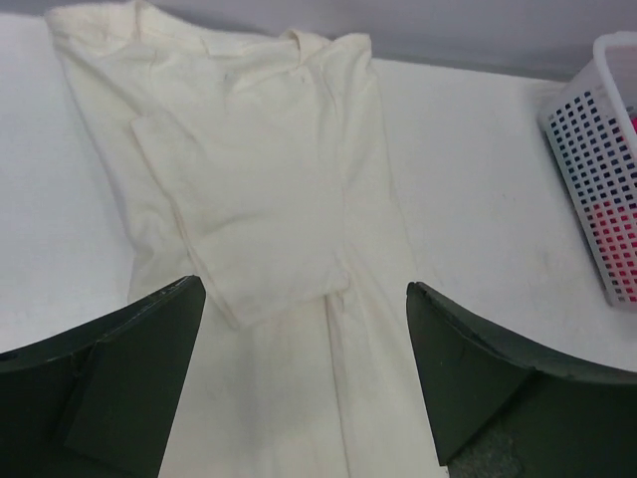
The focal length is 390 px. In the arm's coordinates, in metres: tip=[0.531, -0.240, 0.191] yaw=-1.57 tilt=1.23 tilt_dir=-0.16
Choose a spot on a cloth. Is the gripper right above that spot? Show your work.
Cloth: pixel (309, 392)
Spot straight below the gripper: (222, 328)
Error right in the picture ~ 0.073 m
Error up in the picture ~ -0.046 m
Picture right, in the arm's axes = (cos(yaw), sin(yaw)) = (cos(-1.57), sin(-1.57)) = (0.001, -1.000)
Picture up, in the arm's axes = (-sin(yaw), cos(yaw)) = (1.000, 0.001)
Move = error right * picture right + error up * picture up = 0.073 * (0.001, -1.000) + (-0.046) * (1.000, 0.001) = (-0.046, -0.073) m
Goal = tip + move = (0.531, -0.240) + (-0.046, -0.073) = (0.485, -0.313) m
Distance to move = sqrt((-0.046)**2 + (-0.073)**2) = 0.086 m
Lined up (within 0.02 m)? 0.086 >= 0.02, so no
